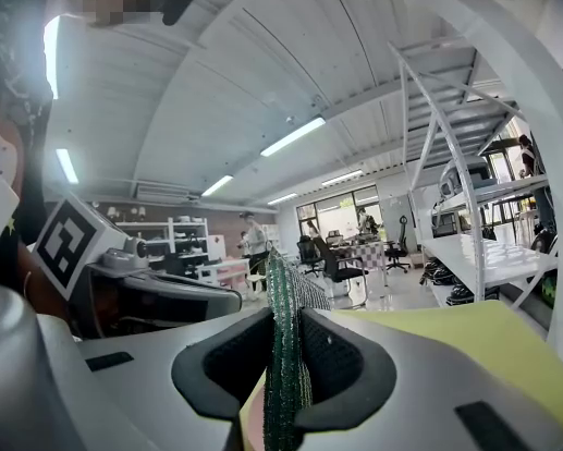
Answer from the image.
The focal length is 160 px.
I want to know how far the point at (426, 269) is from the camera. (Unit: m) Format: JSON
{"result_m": 1.760}
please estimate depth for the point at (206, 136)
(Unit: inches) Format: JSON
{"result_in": 99.3}
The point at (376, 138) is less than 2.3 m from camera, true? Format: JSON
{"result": false}
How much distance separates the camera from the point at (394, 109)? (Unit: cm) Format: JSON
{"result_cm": 223.1}
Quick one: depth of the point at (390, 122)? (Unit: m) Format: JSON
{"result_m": 2.606}
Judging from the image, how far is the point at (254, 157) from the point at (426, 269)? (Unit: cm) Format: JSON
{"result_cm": 360.7}
